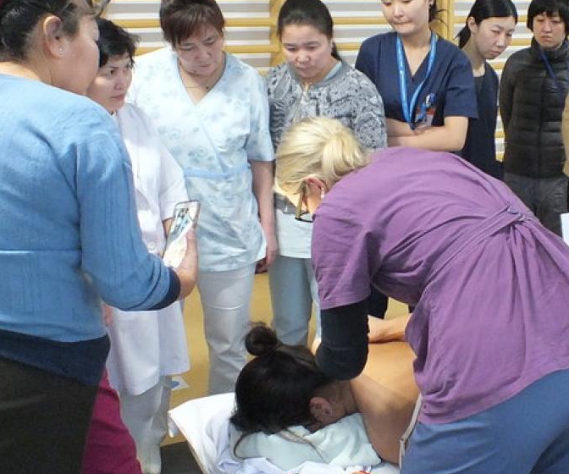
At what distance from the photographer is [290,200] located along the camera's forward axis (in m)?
1.66

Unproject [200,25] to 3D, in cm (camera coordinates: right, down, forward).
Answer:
(-22, -56, 225)

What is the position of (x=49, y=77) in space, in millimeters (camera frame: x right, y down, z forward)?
(-359, -244, 1307)

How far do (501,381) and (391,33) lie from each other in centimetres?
171

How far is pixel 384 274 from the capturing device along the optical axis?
1.47 m

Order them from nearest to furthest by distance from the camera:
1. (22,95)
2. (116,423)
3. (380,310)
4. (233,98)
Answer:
(22,95)
(116,423)
(233,98)
(380,310)

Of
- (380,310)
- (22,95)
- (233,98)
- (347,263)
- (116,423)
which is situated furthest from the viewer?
(380,310)

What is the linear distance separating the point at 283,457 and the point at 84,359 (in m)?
0.62

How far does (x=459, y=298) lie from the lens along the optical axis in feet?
4.50

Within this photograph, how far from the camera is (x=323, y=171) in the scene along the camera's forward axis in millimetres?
1553

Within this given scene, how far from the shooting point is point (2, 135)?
1193 mm

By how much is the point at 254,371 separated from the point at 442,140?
110 centimetres

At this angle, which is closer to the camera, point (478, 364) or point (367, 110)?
point (478, 364)

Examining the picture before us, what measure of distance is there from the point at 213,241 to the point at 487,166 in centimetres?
114

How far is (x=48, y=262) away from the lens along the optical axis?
4.10 feet

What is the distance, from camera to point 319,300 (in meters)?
1.49

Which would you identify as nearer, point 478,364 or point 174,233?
point 478,364

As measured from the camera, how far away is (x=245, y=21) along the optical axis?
4119 mm

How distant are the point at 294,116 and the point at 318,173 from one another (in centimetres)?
100

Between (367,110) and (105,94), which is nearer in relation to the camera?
(105,94)

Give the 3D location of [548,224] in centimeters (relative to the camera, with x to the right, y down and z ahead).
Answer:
(107, -5, 342)

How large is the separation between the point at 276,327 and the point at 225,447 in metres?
0.82

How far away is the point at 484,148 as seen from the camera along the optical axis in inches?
117
